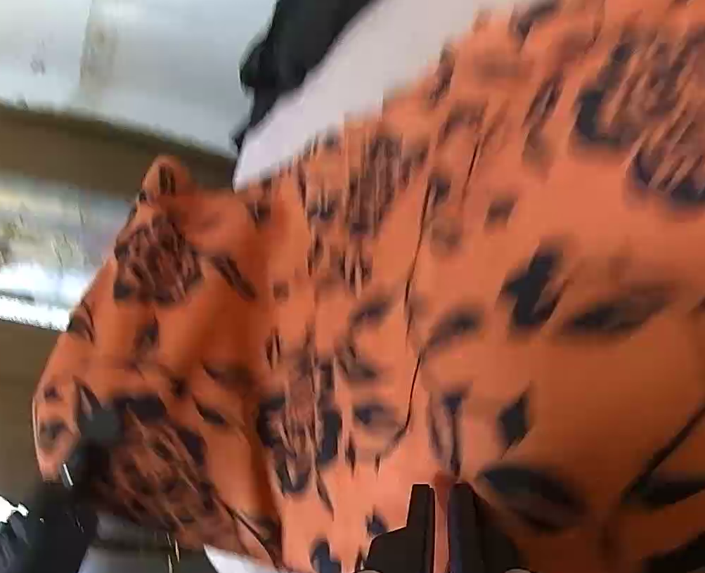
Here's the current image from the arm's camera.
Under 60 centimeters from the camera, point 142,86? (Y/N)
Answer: N
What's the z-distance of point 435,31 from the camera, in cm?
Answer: around 35.6 centimeters
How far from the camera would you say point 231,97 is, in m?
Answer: around 1.178 meters
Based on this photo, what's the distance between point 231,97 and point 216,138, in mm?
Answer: around 148 millimeters
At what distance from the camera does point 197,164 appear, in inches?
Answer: around 48.8 inches
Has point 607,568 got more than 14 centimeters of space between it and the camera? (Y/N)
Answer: N
